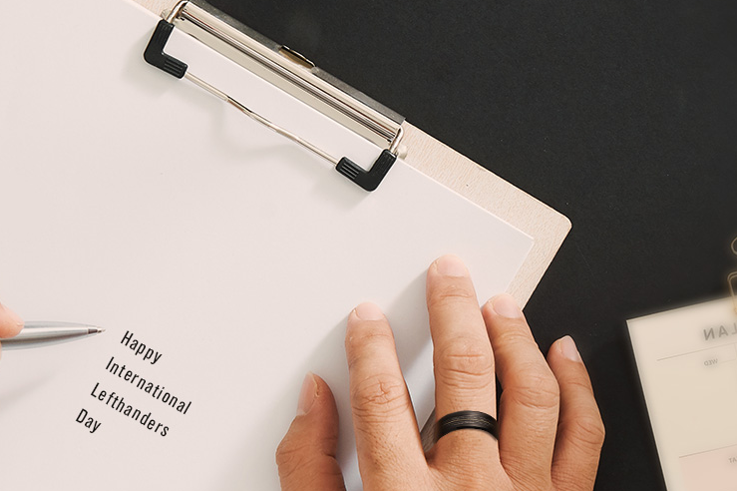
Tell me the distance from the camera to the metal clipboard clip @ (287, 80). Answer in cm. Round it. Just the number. 37
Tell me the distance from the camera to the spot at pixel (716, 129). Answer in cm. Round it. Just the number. 38
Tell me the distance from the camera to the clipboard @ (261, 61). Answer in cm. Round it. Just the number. 37
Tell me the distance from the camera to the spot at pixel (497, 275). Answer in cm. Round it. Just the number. 37
